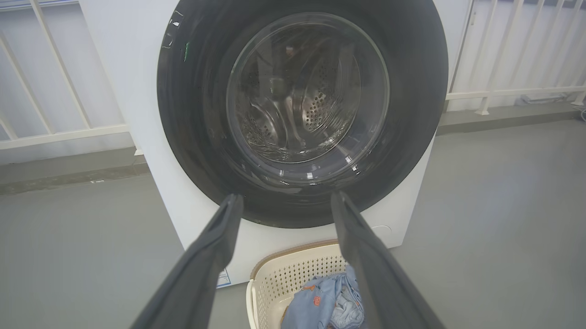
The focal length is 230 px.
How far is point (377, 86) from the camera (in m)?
0.415
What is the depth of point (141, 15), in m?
0.305
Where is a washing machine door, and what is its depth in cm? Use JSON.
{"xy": [192, 137], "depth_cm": 36.7}
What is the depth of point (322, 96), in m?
0.457
